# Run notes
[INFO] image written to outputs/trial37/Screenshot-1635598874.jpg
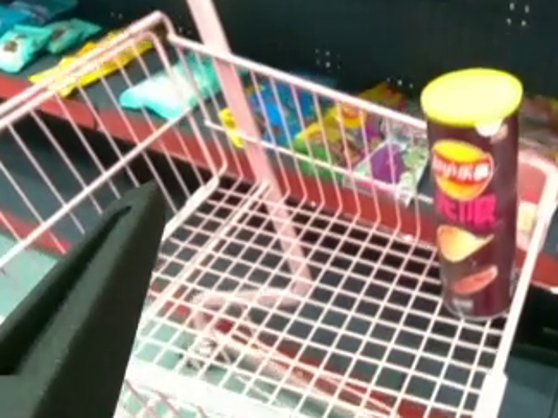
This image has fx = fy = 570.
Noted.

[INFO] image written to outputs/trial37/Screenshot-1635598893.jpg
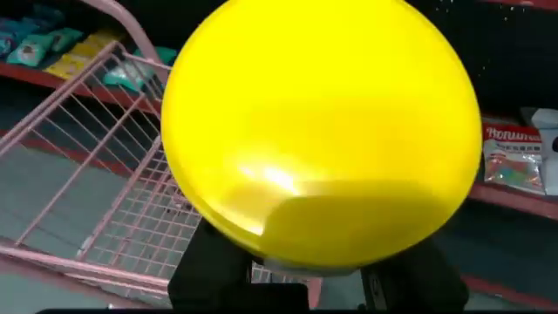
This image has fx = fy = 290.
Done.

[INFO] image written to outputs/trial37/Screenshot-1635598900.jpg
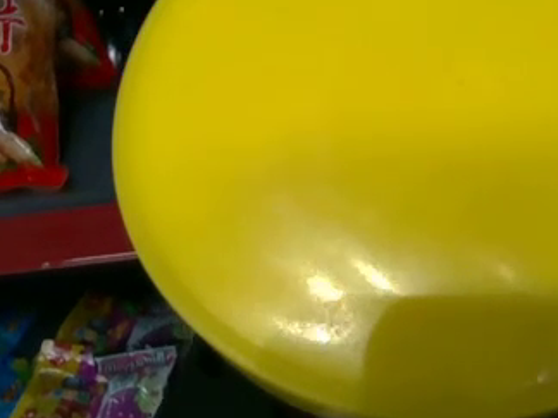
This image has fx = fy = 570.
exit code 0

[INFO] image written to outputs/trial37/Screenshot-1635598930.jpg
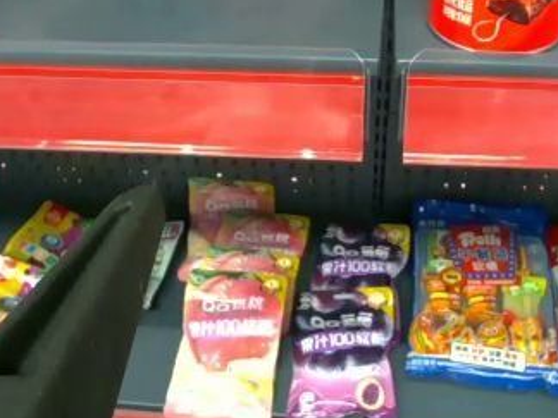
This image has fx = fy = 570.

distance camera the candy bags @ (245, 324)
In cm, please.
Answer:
About 59.6 cm
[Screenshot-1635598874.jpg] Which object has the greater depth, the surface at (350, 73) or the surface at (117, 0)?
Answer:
The surface at (117, 0)
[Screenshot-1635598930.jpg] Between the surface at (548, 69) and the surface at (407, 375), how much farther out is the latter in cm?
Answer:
About 33.1 cm
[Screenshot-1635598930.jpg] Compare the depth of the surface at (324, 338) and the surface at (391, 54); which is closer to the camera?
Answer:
The surface at (391, 54)
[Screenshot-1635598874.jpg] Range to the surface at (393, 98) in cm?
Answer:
About 93.3 cm
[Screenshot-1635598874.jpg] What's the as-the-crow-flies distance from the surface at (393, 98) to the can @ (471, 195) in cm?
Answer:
About 56.6 cm
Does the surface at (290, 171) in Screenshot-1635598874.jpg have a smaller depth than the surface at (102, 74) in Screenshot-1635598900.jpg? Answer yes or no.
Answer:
No
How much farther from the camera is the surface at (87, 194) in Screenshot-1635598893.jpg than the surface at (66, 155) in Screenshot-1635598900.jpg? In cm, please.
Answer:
79.3 cm
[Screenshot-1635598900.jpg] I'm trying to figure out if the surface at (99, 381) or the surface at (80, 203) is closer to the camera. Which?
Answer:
The surface at (80, 203)
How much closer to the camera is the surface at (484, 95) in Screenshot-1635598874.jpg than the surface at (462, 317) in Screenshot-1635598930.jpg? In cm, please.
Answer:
19.4 cm
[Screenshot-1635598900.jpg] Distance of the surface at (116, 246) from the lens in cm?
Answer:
About 39.5 cm
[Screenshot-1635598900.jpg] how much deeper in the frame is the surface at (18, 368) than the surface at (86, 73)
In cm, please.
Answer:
About 27.3 cm
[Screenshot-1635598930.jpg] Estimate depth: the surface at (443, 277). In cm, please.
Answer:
About 60.4 cm
